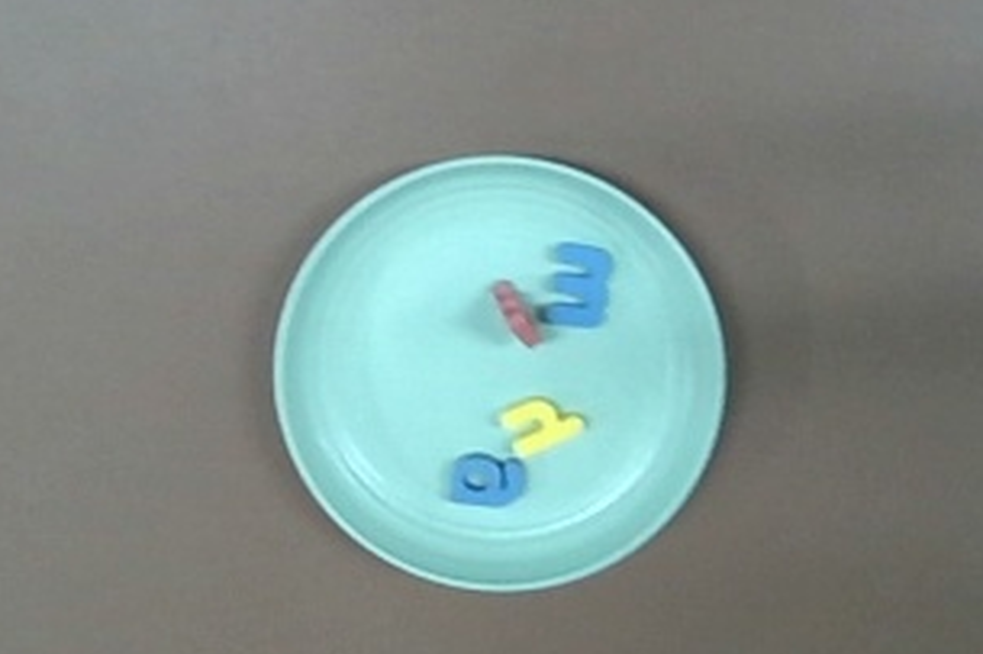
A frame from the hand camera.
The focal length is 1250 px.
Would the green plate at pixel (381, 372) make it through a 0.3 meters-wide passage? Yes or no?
yes
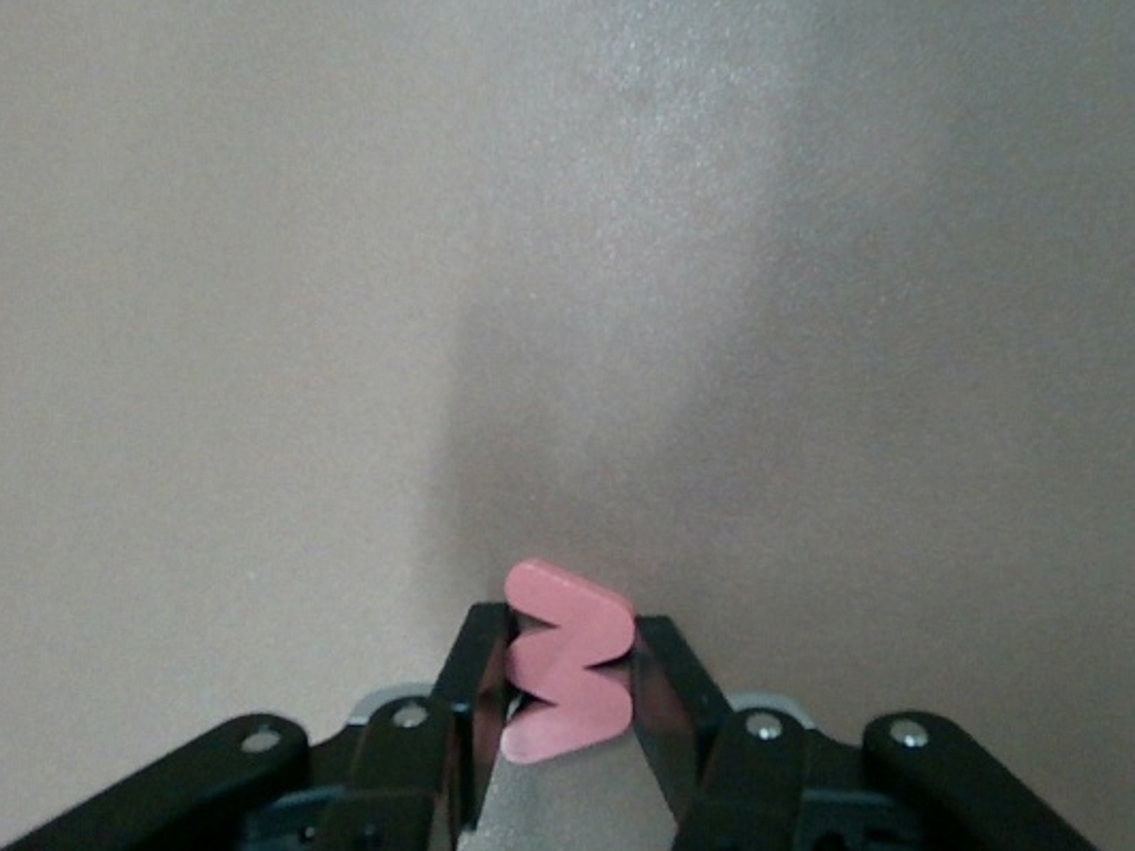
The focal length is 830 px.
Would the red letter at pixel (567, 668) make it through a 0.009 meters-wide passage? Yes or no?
no
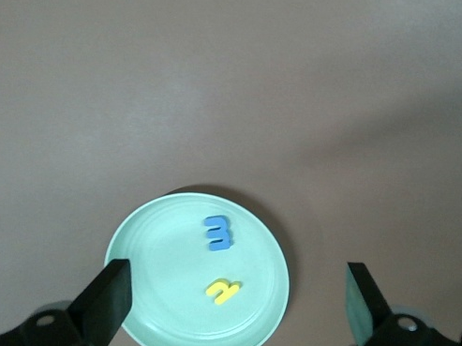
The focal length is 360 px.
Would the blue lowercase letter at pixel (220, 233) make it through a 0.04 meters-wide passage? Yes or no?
yes
